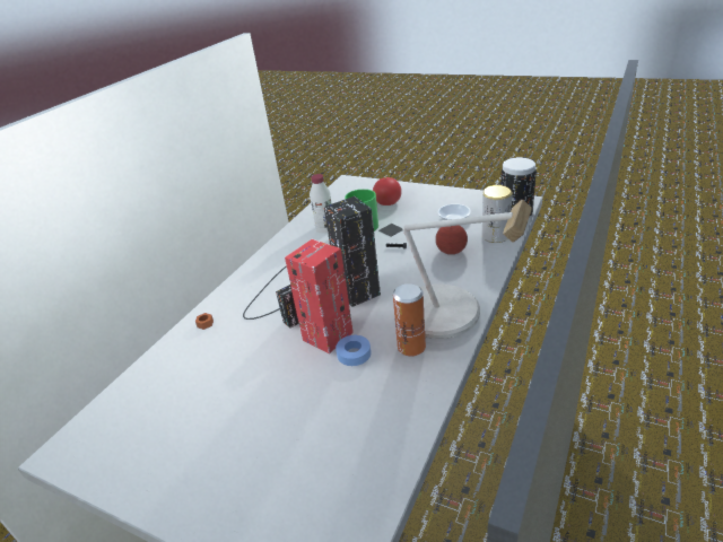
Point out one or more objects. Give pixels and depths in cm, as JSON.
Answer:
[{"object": "can", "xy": [494, 206], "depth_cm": 123.0}, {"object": "box", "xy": [355, 246], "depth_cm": 107.0}, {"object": "bottle", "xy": [319, 202], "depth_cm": 136.2}]

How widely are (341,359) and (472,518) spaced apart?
3.035 feet

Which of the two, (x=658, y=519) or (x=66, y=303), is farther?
(x=658, y=519)

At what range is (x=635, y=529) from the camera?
5.064ft

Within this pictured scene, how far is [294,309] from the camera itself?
1.089m

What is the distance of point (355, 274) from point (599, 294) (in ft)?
5.586

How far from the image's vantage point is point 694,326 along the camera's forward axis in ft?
7.177

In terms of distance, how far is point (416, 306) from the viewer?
93.2 centimetres

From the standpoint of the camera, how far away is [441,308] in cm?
107.8

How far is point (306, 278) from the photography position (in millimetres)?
946

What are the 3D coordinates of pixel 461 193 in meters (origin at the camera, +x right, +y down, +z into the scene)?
(0.280, -0.217, 1.516)

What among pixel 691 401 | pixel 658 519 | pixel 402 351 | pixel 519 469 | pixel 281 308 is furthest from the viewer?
pixel 691 401

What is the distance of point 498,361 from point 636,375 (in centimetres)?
49.7

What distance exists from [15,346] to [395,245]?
2.771 ft

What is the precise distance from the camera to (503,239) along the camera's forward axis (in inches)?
50.41

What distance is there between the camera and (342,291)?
3.295 feet

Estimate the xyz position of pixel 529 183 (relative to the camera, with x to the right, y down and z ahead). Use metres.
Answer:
(0.405, -0.211, 1.304)

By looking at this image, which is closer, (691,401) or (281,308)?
(281,308)
